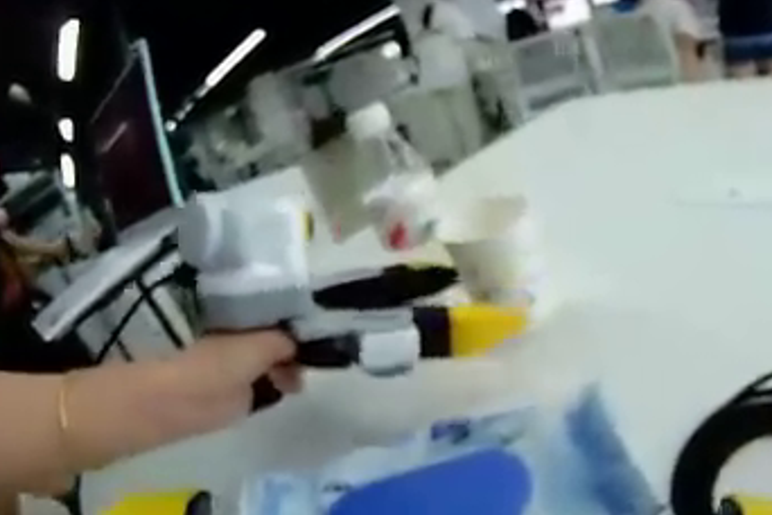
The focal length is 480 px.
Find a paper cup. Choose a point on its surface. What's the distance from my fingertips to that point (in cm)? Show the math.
Where the fingertips would meet: at (493, 483), depth ≈ 12.8 cm
Paper cup: at (499, 281), depth ≈ 31.8 cm
Ahead = object depth − fingertip depth = 31.8 − 12.8 = 19.0 cm
Right of the fingertips ≈ 1.9 cm
Down from the fingertips ≈ -6.0 cm
Straight-line distance = √(ahead² + right² + down²) = √(19.0² + 1.9² + (-6.0)²) = 20.0 cm
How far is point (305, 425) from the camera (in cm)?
33.3
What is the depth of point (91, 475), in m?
0.369
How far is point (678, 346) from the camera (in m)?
0.264
